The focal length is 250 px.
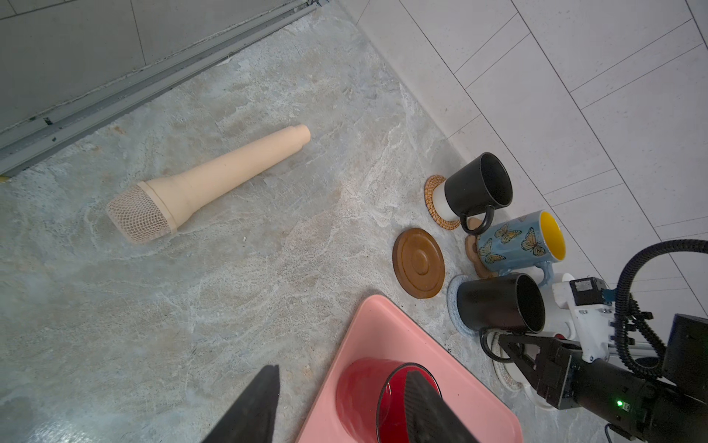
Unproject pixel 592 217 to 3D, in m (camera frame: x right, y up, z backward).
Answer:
(0.564, 0.039, -0.559)

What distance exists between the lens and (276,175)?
0.33 meters

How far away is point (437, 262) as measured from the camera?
431 millimetres

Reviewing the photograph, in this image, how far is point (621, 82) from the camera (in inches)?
15.86

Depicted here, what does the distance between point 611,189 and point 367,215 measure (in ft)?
1.74

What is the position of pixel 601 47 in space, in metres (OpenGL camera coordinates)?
(0.406, 0.275, -0.390)

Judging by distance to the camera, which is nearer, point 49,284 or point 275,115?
point 49,284

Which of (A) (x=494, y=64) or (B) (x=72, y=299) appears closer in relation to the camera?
(B) (x=72, y=299)

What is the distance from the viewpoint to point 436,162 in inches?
20.62

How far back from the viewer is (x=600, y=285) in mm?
307

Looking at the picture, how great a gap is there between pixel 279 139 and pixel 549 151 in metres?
0.56

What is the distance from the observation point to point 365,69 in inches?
18.99

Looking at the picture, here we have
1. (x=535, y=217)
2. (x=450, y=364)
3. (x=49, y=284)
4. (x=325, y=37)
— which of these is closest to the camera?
(x=49, y=284)

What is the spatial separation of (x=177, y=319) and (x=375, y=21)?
23.84 inches

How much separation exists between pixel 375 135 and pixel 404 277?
0.24 metres

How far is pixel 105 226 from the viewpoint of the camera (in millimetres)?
232

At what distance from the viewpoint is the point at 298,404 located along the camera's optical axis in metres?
0.28

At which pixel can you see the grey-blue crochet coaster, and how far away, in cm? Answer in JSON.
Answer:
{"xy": [454, 303], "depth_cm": 43.4}
